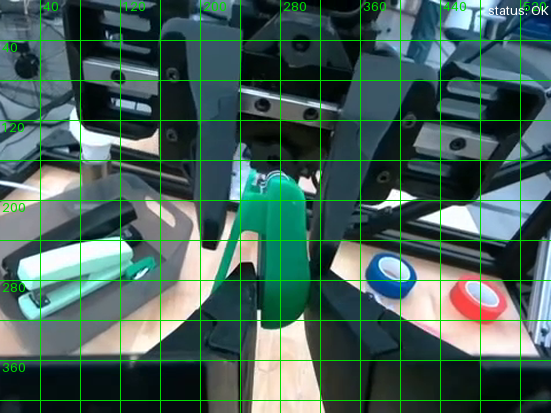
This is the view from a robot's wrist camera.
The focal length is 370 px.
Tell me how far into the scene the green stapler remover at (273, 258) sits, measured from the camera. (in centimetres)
9.2
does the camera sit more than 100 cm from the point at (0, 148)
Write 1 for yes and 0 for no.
1
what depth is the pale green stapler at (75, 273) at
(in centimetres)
35.7
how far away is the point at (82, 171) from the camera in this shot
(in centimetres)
46.0
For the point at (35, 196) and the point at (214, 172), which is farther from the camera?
point at (35, 196)
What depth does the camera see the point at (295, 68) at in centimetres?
15.0
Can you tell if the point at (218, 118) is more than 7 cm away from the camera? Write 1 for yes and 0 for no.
1
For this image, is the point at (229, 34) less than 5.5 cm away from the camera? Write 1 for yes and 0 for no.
0
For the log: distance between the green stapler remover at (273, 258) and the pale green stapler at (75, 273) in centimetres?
33.8
